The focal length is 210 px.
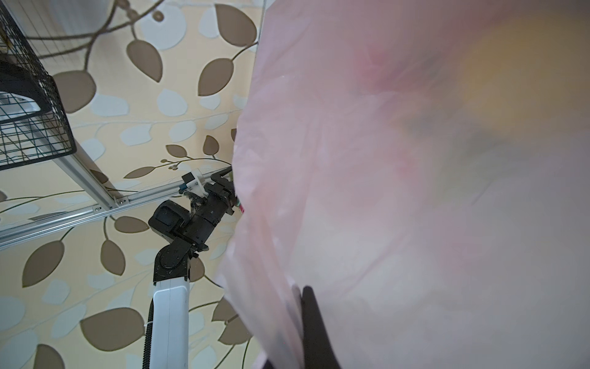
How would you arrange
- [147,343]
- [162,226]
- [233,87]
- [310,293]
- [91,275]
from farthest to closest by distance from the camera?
[91,275] → [233,87] → [162,226] → [147,343] → [310,293]

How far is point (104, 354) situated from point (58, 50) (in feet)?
2.202

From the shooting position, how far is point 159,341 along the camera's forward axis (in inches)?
14.03

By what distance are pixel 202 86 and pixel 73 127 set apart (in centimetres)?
27.0

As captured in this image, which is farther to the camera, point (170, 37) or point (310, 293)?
point (170, 37)

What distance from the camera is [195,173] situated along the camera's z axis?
0.730m

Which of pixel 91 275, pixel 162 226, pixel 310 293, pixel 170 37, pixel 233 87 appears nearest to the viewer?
pixel 310 293

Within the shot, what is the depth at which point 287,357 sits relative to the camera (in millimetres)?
64

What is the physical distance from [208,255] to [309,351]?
30.45 inches

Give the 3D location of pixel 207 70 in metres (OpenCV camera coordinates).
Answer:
(-0.214, -0.235, 0.474)

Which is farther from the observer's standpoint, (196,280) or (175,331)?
(196,280)

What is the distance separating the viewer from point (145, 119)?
494 millimetres

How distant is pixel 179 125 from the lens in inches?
22.10

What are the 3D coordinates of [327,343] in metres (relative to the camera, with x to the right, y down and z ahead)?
(0.008, 0.048, 0.064)

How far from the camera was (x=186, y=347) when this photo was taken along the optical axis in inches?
14.54

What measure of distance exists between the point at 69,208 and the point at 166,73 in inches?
20.64

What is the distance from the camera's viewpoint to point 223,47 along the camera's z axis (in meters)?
0.449

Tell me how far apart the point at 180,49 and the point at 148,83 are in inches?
3.86

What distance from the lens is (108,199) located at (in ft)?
2.061

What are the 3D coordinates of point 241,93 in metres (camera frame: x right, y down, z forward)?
(-0.165, -0.225, 0.576)

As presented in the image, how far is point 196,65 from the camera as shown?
452 mm

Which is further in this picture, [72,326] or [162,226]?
[72,326]

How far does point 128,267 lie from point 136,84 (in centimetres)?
52.8
